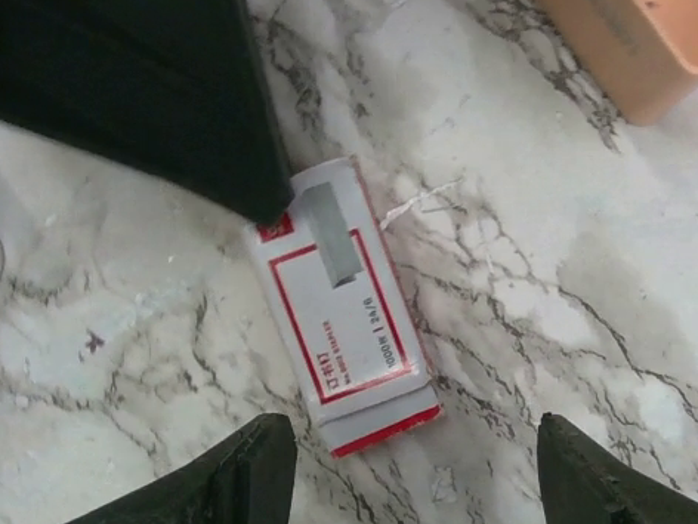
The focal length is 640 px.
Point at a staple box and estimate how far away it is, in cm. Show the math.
Location: (345, 299)
Edges: (292, 178), (387, 438)
Size in the image = √((387 − 292)² + (438 − 178)²) = 277 px
Physical size ≈ 7.8 cm
Depth = focal length × physical size / size in the image = 640 × 7.8 / 277 = 18.0 cm
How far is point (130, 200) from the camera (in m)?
0.191
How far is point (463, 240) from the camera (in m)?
0.196
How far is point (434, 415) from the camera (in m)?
0.186
